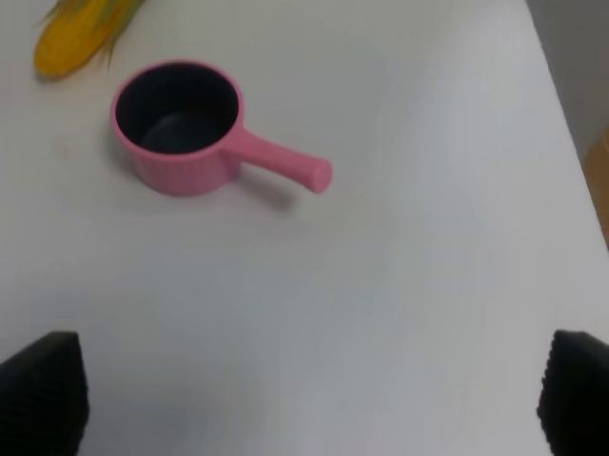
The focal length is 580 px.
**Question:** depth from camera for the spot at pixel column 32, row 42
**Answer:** about 49.2 cm

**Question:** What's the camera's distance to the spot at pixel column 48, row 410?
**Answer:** about 10.1 cm

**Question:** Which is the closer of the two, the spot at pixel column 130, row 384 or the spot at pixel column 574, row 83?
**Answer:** the spot at pixel column 130, row 384

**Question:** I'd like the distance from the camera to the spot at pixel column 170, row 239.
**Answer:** about 40.1 cm

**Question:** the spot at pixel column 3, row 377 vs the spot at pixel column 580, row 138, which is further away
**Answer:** the spot at pixel column 580, row 138

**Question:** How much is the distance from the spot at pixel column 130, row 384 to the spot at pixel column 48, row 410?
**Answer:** about 26.7 cm

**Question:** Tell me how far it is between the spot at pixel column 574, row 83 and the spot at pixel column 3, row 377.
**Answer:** about 110.5 cm

